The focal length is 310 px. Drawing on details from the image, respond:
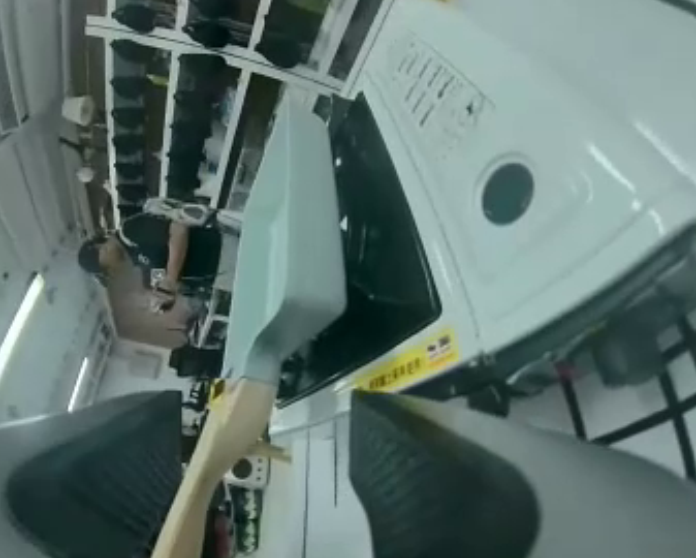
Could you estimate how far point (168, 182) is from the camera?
2.015 m

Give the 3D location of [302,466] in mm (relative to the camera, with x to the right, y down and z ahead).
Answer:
(-49, 247, 383)

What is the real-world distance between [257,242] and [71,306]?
192.01 inches

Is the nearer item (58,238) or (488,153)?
(488,153)

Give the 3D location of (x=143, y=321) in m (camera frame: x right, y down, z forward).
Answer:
(-3.103, 0.735, 4.126)

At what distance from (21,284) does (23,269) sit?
16.4cm

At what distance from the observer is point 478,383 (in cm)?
11.8

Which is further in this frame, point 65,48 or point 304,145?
point 65,48

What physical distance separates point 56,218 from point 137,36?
2723 millimetres

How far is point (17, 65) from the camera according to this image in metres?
0.995

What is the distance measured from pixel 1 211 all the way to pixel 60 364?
285.4cm

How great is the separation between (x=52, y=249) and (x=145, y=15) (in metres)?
3.109

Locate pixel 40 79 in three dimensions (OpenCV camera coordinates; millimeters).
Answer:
(-2166, -1451, 1265)

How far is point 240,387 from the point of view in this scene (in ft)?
0.533

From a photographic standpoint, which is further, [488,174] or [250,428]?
[250,428]

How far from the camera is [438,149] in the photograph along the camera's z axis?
146 millimetres

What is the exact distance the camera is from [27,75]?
1124 mm

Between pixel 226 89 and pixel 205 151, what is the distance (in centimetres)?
51.9

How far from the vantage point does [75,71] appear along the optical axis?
1.553m

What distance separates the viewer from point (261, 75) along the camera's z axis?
1.637 m

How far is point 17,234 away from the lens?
1.873 m

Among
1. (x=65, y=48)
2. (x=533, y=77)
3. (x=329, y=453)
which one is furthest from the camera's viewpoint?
(x=65, y=48)

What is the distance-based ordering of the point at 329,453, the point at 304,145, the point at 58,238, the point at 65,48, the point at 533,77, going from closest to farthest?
1. the point at 533,77
2. the point at 304,145
3. the point at 329,453
4. the point at 65,48
5. the point at 58,238
